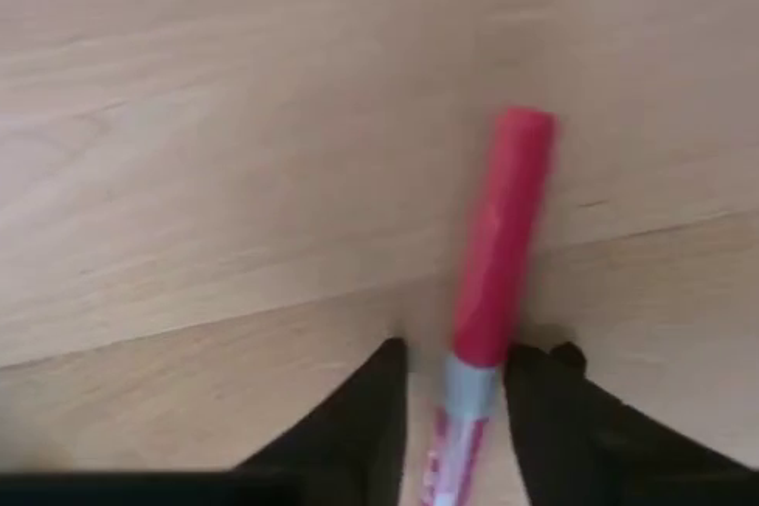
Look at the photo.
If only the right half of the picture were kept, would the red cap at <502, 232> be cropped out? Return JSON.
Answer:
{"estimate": "no"}
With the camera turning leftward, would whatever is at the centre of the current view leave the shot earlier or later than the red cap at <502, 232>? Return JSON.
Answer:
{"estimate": "later"}
